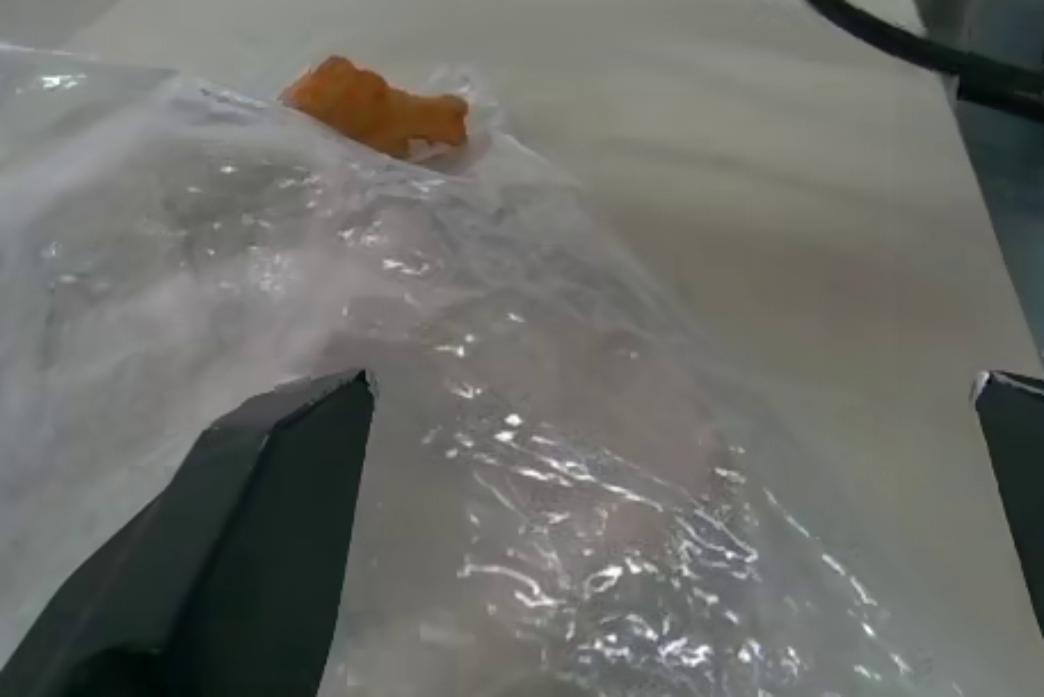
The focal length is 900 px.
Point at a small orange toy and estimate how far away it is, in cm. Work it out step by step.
Pixel: (341, 94)
Endpoints: (295, 82), (464, 139)
Apparent size = √((464 − 295)² + (139 − 82)²) = 178 px
Physical size ≈ 5.4 cm
Depth = focal length × physical size ÷ apparent size = 900 × 5.4 ÷ 178 = 27.3 cm
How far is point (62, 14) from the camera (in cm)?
33.7
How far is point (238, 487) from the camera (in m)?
0.069
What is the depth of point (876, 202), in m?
0.313
